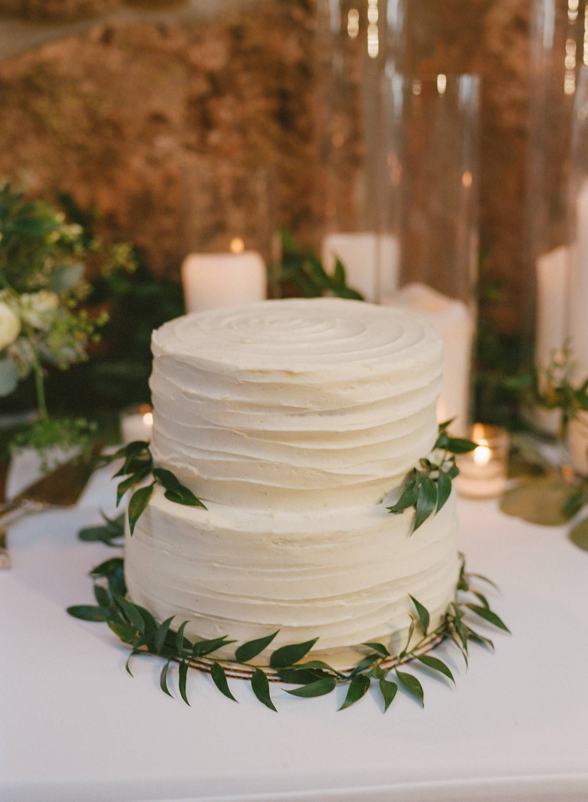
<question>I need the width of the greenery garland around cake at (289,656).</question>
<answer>0.296 m</answer>
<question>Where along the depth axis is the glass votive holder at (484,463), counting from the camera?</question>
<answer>0.994 m</answer>
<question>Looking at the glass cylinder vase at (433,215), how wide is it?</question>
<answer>0.086 m</answer>
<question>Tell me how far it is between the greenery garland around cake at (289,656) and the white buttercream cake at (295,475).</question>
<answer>0.121 m</answer>
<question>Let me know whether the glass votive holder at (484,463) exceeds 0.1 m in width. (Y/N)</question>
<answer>N</answer>
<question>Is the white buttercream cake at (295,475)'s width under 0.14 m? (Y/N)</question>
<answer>N</answer>
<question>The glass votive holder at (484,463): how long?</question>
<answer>0.066 m</answer>
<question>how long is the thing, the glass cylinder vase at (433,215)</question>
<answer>0.326 m</answer>
